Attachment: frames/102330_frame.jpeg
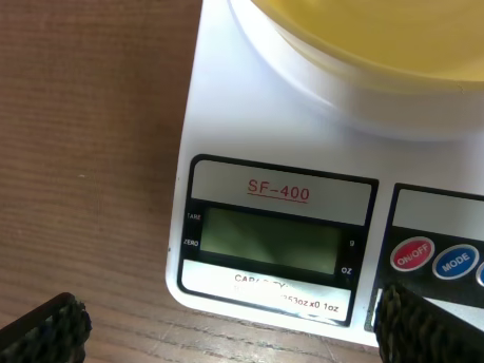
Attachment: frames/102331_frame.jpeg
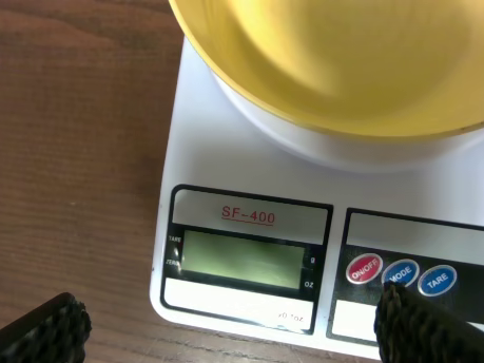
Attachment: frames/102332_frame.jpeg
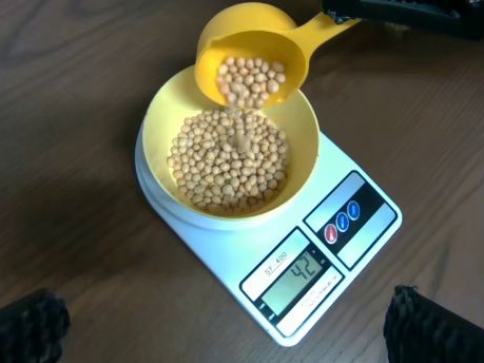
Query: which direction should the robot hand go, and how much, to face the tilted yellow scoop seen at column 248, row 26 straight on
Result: Move 1.1 centimetres right and 7.1 centimetres up to align with the tilted yellow scoop seen at column 248, row 26.
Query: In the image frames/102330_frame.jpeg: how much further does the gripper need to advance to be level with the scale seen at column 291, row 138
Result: Still 4.9 centimetres.
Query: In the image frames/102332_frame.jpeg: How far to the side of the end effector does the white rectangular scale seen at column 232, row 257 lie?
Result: 0.2 centimetres right, roughly.
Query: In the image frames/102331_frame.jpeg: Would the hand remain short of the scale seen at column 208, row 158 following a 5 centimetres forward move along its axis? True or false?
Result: true
